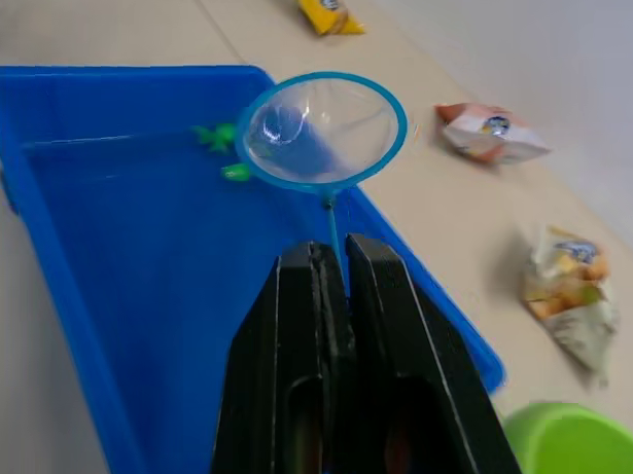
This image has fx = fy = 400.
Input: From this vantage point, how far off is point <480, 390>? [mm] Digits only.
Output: 58
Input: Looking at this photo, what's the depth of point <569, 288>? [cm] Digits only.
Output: 35.0
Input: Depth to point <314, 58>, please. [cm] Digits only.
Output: 50.9
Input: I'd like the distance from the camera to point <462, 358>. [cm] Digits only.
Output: 6.0
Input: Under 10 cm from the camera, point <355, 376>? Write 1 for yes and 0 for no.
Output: 1
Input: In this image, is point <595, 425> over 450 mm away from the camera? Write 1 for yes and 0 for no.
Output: 0
